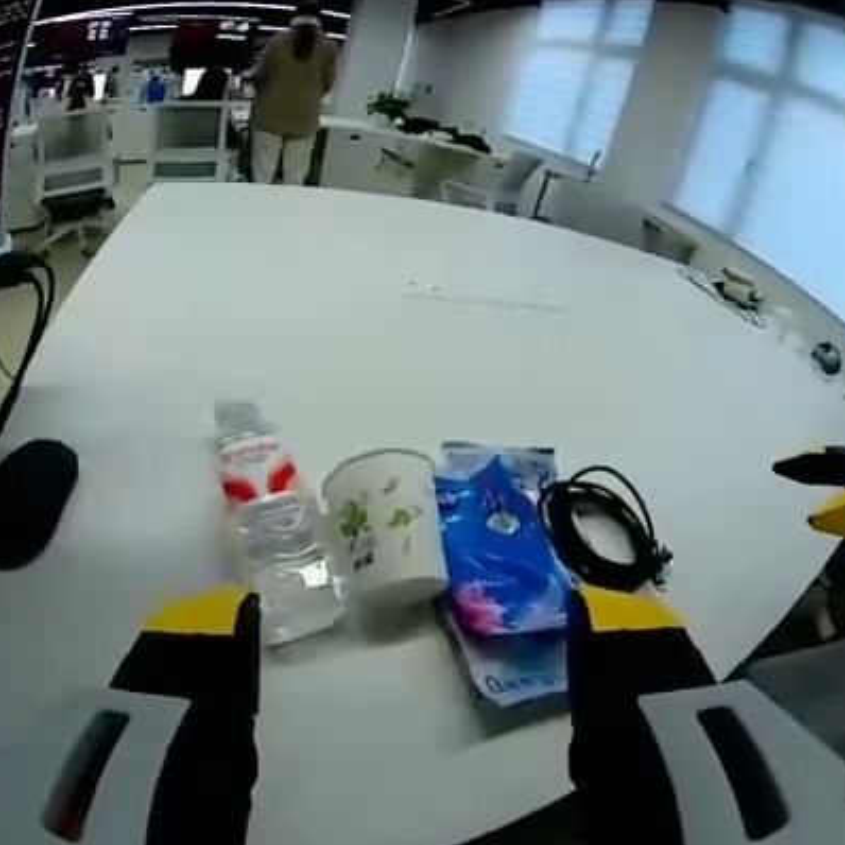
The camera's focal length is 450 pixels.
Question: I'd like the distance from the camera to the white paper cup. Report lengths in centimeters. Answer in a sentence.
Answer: From the viewpoint of this photo, the white paper cup is 23.5 centimeters away.

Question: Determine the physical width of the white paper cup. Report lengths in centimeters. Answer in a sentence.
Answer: The span of the white paper cup from edge to edge is 5.4 centimeters.

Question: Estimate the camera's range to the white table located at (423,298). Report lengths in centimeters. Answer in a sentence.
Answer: From the viewpoint of this photo, the white table is 60.8 centimeters away.

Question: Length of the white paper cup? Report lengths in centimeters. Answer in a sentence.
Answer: At full length, the white paper cup measures close to 8.8 centimeters.

